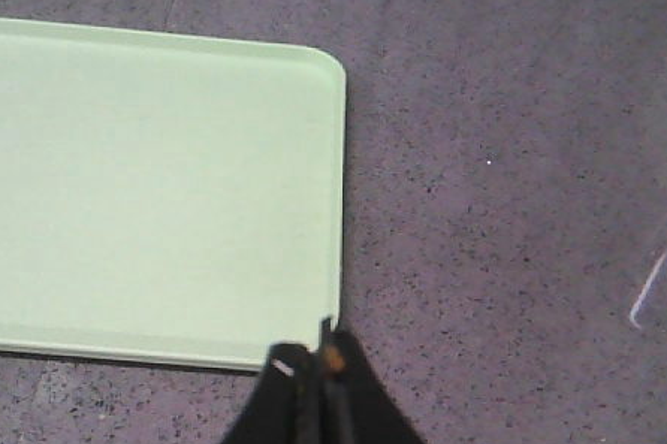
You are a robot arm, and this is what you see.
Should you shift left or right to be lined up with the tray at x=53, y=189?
Left

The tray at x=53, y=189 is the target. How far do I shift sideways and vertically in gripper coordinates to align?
0.143 m to the left / 0.070 m down

